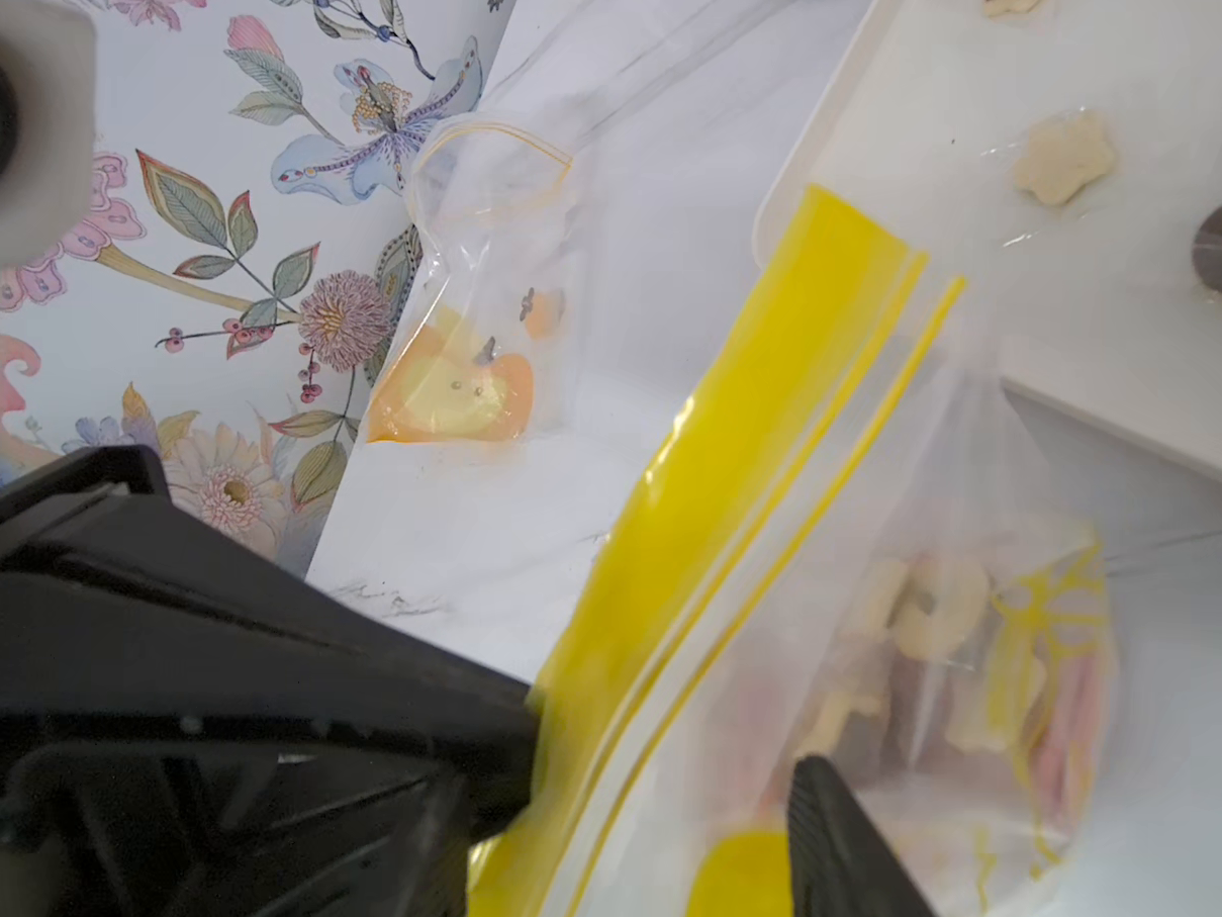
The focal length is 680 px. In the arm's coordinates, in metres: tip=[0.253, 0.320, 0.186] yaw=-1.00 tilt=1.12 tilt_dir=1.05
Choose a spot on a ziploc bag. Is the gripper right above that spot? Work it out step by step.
Ziploc bag: pixel (475, 378)
Going straight down, the gripper lands at: (622, 820)
Offset right in the image ~ -0.250 m
Offset up in the image ~ 0.225 m
Image right, in the arm's axes = (cos(yaw), sin(yaw)) = (cos(-1.00), sin(-1.00)) = (0.540, -0.841)
Image up, in the arm's axes = (-sin(yaw), cos(yaw)) = (0.841, 0.540)
Move = offset right * image right + offset up * image up = -0.250 * (0.540, -0.841) + 0.225 * (0.841, 0.540) = (0.054, 0.332) m
Target = tip + move = (0.253, 0.320) + (0.054, 0.332) = (0.307, 0.652) m
Length of the move = sqrt(0.054**2 + 0.332**2) = 0.336 m
Lined up (within 0.02 m)? 0.336 >= 0.02, so no
